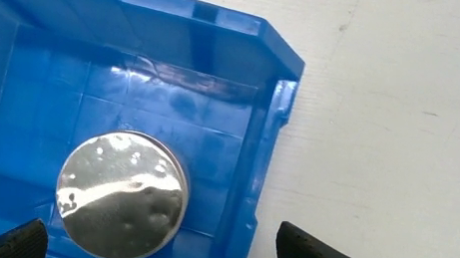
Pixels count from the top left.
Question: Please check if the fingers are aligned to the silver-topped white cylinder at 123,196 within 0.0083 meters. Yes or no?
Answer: No.

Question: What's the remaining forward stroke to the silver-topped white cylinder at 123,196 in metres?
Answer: The silver-topped white cylinder at 123,196: 0.022 meters.

